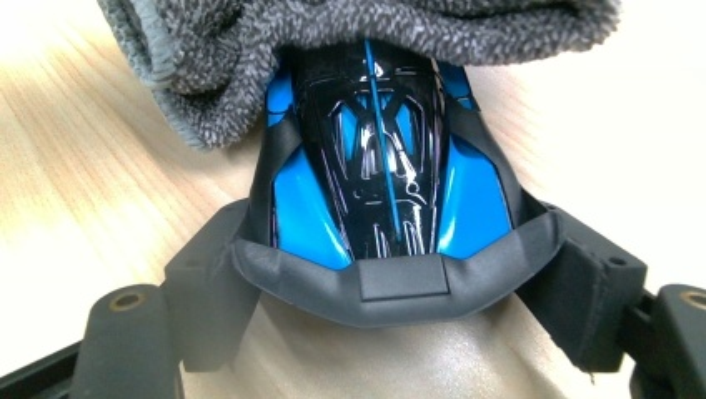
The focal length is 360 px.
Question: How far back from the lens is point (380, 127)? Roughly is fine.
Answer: 8 cm

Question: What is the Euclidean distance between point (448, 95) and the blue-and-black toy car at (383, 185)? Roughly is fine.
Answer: 3 cm

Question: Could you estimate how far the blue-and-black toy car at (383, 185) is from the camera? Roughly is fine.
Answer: 7 cm

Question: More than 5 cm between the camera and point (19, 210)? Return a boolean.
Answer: true

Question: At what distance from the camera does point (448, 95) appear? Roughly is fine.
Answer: 9 cm

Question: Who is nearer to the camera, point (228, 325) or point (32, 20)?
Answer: point (228, 325)

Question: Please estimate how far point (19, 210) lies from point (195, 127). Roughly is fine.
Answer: 7 cm

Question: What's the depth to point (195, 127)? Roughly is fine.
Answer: 11 cm

